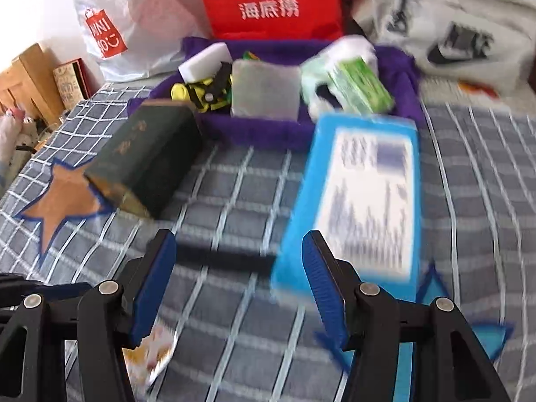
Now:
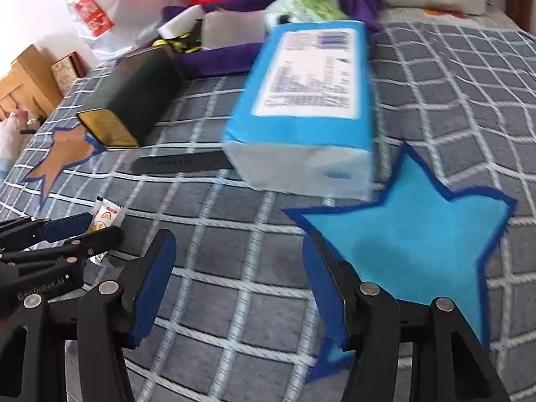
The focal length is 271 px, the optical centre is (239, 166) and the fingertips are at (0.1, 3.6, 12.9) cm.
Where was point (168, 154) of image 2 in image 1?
[191, 245]
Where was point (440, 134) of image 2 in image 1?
[465, 259]
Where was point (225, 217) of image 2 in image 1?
[256, 333]
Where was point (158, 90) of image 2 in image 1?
[178, 157]
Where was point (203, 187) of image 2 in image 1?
[232, 298]
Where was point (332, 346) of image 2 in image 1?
out of view
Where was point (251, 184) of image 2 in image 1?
[282, 301]
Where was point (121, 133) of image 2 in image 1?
[134, 201]
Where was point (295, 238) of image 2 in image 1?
[322, 368]
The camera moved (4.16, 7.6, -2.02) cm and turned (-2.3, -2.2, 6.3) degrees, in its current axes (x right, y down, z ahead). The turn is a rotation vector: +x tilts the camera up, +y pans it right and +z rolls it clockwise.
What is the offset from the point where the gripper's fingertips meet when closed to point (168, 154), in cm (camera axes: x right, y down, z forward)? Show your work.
Match in image 1: (191, 245)
Lens distortion: small
With the camera's turn undone = (191, 245) rotated by (2.3, 2.2, -6.3) degrees = (210, 237)
Disparity in y = 237 - 154 = 83 px
Pixels from centre = 237 - 166 = 71 px
Depth = (focal length * move down - pixels from centre * move ahead) / disparity = (271 * 7.6 - 71 * (-2.02)) / 83 = (2059.6 - (-143.42)) / 83 = 2203.02 / 83 = 26.5 cm
Right of the camera = (x - centre x) * depth / focal length = (168 - 239) * 26.5 / 271 = -6.9 cm
Down from the camera = (y - centre y) * depth / focal length = (154 - 166) * 26.5 / 271 = -1.2 cm
From the fingertips = (right, down, depth) - fingertips = (-6.9, -1.2, 26.5) - (0.1, 3.6, 12.9) = (-7.0, -4.8, 13.6) cm
Between the fingers? no
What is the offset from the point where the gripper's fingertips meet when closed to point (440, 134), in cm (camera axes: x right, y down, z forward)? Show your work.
Match in image 1: (465, 259)
Lens distortion: too large to triangulate
Depth by eye ≈ 17.3 cm
Right of the camera ≈ 16.2 cm
Down from the camera ≈ -2.6 cm
From the fingertips = (right, down, depth) - fingertips = (16.2, -2.6, 17.3) - (0.1, 3.6, 12.9) = (16.1, -6.2, 4.4) cm
Between the fingers? no
